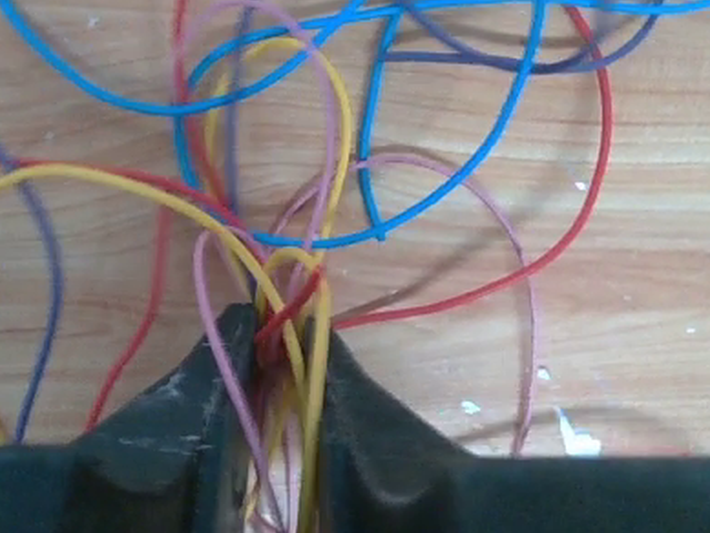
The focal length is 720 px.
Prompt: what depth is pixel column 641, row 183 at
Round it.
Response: 0.16 m, roughly.

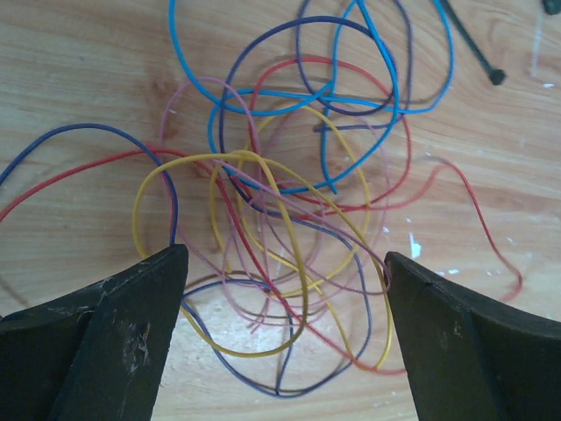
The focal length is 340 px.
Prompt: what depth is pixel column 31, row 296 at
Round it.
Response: 0.14 m, roughly.

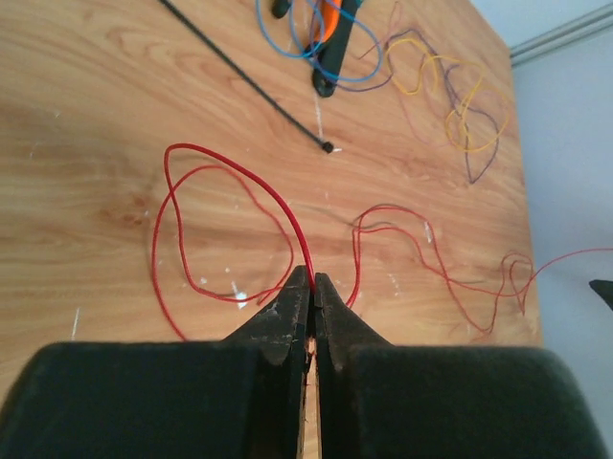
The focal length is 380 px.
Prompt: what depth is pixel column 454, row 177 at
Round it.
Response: 0.49 m, roughly.

